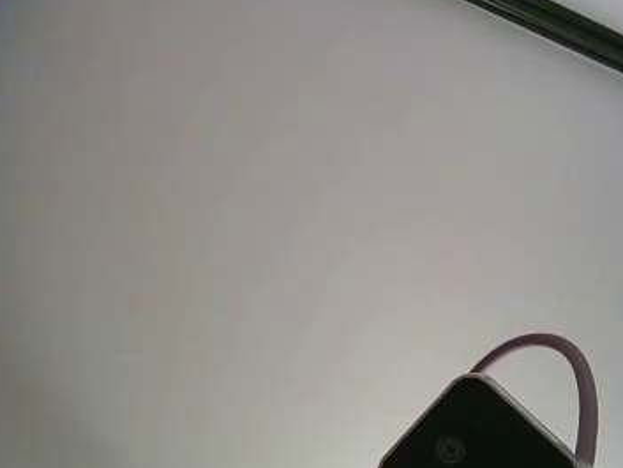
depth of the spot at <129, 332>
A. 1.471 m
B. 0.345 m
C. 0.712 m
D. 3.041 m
C.
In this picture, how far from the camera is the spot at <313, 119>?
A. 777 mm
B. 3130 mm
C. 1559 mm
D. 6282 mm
A.
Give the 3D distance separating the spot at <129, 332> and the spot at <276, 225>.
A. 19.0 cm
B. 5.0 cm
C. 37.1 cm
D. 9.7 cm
A.
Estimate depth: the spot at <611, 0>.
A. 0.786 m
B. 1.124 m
A.
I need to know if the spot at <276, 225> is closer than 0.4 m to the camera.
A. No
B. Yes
A.
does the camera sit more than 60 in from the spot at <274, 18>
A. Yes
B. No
B.
